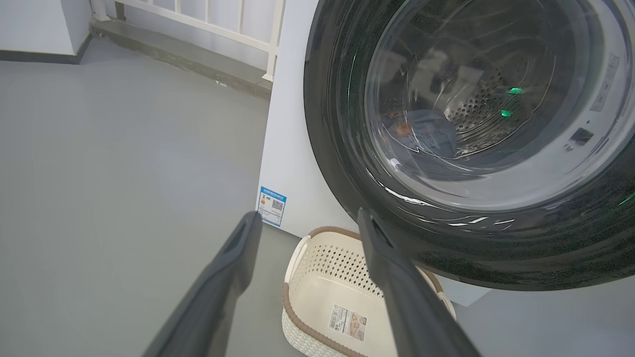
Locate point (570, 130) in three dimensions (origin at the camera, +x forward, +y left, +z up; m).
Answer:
(0.329, -0.364, 0.060)

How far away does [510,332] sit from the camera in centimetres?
55.9

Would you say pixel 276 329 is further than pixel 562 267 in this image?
Yes

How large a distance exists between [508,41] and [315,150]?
0.32 m

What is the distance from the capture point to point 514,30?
310mm

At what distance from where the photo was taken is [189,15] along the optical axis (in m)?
1.17

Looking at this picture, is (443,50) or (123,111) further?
(123,111)

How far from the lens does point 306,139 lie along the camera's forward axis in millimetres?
445

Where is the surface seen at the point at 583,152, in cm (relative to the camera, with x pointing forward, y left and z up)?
(33.6, -39.2, 3.0)

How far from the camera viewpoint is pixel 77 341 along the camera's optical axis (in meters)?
0.37

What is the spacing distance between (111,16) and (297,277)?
6.083 feet

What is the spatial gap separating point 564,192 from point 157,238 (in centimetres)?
74.8

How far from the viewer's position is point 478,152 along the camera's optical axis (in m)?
0.41

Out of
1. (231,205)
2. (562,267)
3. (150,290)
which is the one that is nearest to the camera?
(562,267)

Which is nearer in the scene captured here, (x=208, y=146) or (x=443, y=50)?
(x=443, y=50)

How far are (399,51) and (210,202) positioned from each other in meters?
0.56

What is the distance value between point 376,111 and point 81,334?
0.61m

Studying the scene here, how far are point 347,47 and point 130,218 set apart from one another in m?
0.60

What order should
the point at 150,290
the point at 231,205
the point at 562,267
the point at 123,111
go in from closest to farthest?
the point at 562,267
the point at 150,290
the point at 231,205
the point at 123,111

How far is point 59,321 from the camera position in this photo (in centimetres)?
38.2

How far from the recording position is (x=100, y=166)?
65.0 cm

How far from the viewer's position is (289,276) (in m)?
0.39

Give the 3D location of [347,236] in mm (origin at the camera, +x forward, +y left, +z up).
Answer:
(508, -67, -135)
